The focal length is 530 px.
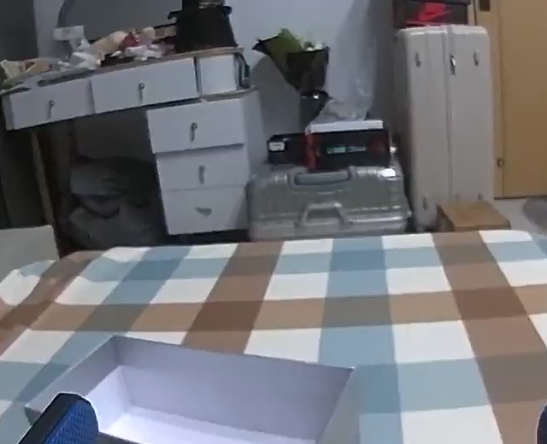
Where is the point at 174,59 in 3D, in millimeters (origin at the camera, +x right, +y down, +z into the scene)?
(-337, -547, 1700)

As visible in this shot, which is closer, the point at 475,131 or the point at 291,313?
the point at 291,313

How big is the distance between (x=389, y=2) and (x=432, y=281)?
1.76m

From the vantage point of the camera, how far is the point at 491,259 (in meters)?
0.57

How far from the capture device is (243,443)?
1.073 feet

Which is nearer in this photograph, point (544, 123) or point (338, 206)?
point (338, 206)

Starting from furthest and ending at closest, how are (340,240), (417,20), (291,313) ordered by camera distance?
1. (417,20)
2. (340,240)
3. (291,313)

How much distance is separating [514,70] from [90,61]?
169.1 cm

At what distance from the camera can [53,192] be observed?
214.0 centimetres

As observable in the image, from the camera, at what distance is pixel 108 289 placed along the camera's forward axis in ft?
2.01

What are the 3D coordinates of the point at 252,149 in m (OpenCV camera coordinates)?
(-0.075, -0.255, 1.857)

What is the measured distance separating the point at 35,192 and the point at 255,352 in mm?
1954

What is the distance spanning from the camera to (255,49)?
194.6cm

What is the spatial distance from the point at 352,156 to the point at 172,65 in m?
0.69

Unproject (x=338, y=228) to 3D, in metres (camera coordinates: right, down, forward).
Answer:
(0.190, 0.019, 1.547)

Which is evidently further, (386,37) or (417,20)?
(386,37)

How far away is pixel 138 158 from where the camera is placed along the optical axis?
2254 mm

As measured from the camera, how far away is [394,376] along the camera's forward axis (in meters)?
0.38

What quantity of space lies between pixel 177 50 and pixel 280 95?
48.1 cm

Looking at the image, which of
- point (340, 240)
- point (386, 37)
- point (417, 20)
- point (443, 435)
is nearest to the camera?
point (443, 435)

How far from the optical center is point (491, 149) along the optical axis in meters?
1.62

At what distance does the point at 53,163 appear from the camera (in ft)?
7.10

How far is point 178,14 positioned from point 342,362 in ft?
5.32
